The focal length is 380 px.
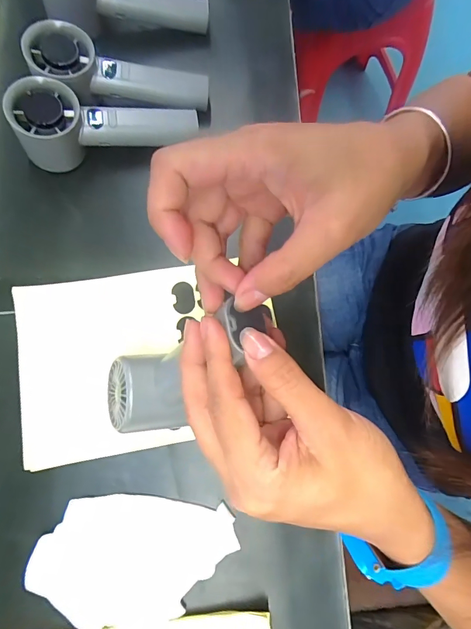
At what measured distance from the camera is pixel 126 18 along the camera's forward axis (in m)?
0.373

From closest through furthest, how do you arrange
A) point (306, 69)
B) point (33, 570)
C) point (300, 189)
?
point (300, 189)
point (33, 570)
point (306, 69)

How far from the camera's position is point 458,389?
0.775 ft

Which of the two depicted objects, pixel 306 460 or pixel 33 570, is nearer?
pixel 306 460

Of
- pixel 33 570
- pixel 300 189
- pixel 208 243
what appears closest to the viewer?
pixel 300 189

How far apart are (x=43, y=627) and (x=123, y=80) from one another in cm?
45.8

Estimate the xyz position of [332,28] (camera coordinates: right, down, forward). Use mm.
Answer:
(172, -505, 664)

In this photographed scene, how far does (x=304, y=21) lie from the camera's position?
0.659 meters

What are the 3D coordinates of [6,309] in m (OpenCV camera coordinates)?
(-0.200, -0.004, 0.338)

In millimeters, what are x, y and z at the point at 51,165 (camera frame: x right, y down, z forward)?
(-169, -137, 352)

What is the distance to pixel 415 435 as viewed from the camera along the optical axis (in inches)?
16.18

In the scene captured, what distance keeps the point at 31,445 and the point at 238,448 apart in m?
0.222

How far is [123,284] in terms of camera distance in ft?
1.138

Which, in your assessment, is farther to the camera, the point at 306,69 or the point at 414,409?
the point at 306,69

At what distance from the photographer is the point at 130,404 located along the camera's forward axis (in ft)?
0.866

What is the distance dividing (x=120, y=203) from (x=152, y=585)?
1.036ft

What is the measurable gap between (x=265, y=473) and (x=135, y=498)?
0.196 metres

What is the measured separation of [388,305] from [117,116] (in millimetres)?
333

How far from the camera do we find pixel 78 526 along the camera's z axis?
30.4cm

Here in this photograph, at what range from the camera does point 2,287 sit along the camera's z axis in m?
0.340

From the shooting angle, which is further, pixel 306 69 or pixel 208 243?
pixel 306 69

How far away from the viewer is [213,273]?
18.7 centimetres

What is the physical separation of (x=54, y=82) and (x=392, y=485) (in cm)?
37.9
